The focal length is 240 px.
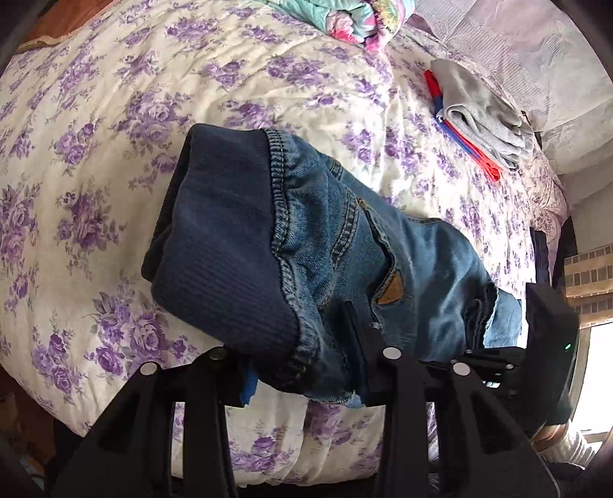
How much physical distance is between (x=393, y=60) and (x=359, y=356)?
47.7 centimetres

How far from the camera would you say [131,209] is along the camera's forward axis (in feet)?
0.40

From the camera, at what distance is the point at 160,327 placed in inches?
4.58

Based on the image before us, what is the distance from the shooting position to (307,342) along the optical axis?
81 mm

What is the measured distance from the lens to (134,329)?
11.0 centimetres

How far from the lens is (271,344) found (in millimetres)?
77

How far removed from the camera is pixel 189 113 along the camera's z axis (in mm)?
150

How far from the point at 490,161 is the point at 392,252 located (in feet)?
1.32

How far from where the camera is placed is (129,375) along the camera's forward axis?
100 millimetres

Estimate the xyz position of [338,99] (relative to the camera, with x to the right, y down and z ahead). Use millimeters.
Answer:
(35, -162, 211)

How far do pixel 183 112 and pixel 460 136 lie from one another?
0.42 meters

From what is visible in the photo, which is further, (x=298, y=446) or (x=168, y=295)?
(x=298, y=446)

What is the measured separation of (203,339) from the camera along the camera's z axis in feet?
0.41

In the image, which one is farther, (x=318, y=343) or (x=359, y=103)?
(x=359, y=103)

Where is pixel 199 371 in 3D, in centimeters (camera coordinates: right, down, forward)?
(-3.7, 4.2, 6.9)

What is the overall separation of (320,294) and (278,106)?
0.553 feet

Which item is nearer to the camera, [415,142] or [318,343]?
[318,343]
